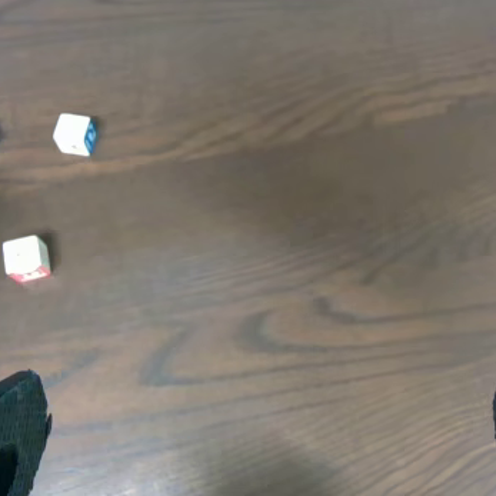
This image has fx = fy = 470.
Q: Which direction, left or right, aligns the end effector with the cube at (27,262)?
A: left
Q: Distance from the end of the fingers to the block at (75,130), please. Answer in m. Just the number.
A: 0.445
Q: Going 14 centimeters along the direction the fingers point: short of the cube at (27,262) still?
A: yes
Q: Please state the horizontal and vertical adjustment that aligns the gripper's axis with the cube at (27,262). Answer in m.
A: left 0.213 / down 0.123
